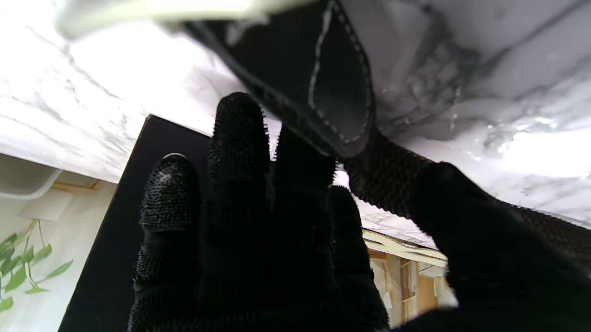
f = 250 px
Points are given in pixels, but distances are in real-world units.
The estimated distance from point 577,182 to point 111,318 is twenty-four centimetres.
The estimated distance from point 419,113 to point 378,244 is forty-four centimetres.
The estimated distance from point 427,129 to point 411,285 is one hundred centimetres.
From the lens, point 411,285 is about ninety-two centimetres away.
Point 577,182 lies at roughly twelve centimetres from the camera.
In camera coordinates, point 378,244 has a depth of forty-nine centimetres.
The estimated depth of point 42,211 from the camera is forty-six centimetres.
